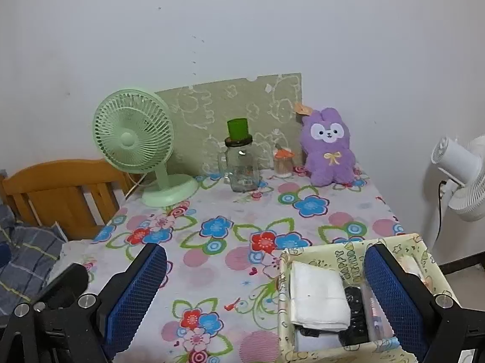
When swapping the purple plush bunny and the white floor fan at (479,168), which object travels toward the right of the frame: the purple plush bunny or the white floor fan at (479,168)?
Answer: the purple plush bunny
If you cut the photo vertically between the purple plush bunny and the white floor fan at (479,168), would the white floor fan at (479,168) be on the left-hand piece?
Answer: no
